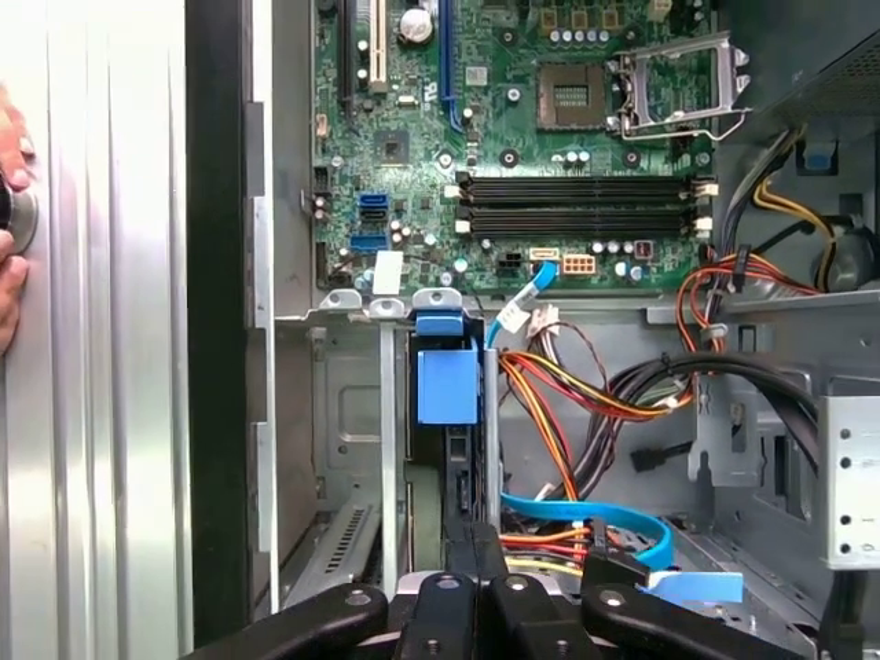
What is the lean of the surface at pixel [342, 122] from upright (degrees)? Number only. 88
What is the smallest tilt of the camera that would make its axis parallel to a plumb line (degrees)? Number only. 2
